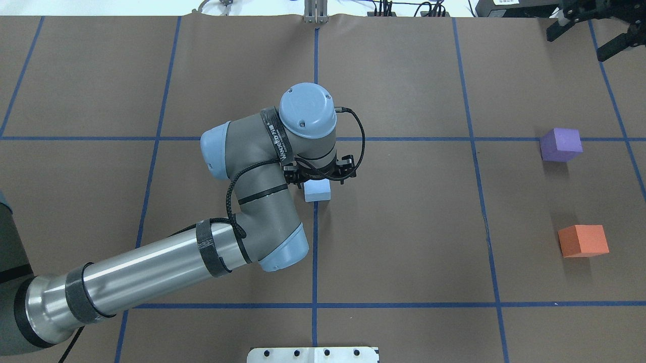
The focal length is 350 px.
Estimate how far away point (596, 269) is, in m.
0.79
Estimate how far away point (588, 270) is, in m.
0.79
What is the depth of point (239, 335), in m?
0.73
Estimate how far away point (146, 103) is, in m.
0.93
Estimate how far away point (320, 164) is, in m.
0.59
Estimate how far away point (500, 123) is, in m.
0.92
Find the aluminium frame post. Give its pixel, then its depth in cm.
(315, 11), 99.2 cm
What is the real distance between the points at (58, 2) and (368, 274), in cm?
134.2
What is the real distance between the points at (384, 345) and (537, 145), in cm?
62.4
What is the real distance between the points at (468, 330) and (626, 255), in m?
0.42
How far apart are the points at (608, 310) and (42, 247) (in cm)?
125.6
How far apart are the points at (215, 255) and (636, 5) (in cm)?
59.5
